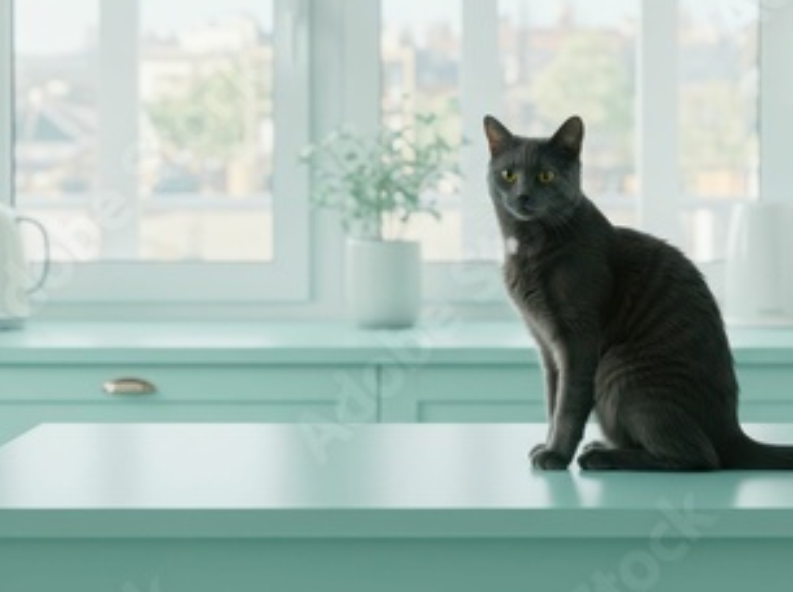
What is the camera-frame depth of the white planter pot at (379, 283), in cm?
345.3
